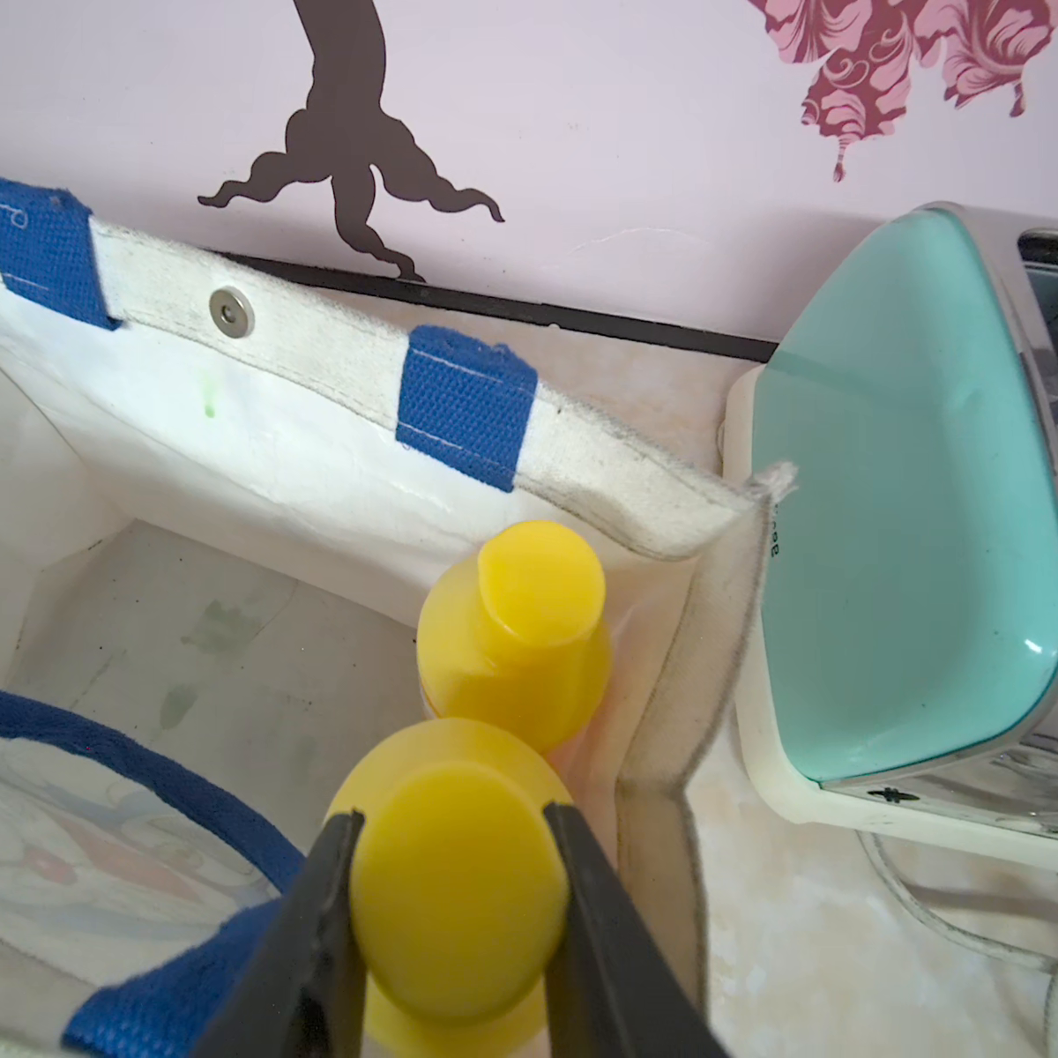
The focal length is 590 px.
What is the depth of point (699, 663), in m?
0.128
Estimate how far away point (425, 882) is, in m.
0.080
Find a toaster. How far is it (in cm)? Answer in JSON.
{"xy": [1039, 398], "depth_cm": 21.7}
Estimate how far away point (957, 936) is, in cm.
29.2
